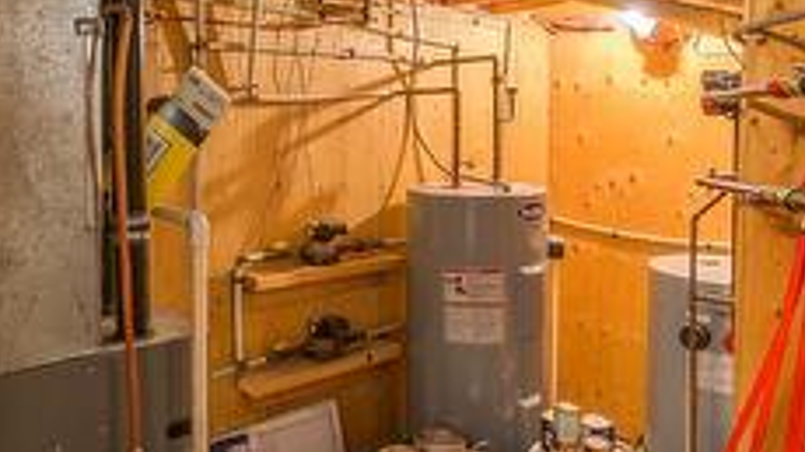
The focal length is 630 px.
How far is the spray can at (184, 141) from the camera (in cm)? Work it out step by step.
Endpoints: (217, 82), (147, 203)
True size ≈ 28.3 cm
Size in pixels = sqrt((217 - 147)^2 + (203 - 82)^2) = 140 px
Depth = focal length * true size / size in pixels = 630 * 28.3 / 140 = 127.3 cm
